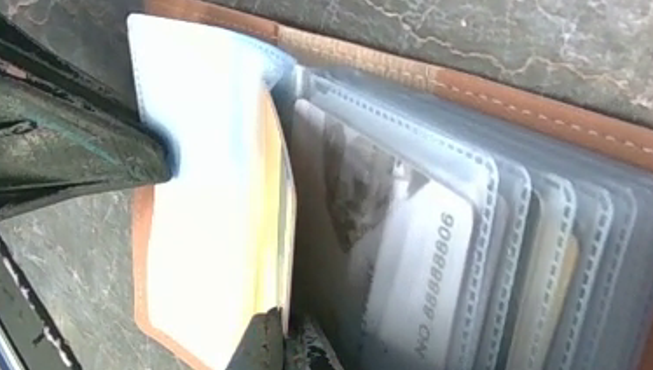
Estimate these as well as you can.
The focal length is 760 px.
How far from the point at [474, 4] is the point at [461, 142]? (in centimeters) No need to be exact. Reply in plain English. Roughly 3 centimeters.
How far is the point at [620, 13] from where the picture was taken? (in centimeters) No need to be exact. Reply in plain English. Looks like 11 centimeters.
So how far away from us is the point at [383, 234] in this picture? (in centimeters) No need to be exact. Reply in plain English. 12 centimeters, roughly.
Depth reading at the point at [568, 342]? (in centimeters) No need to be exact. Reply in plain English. I'd say 11 centimeters.
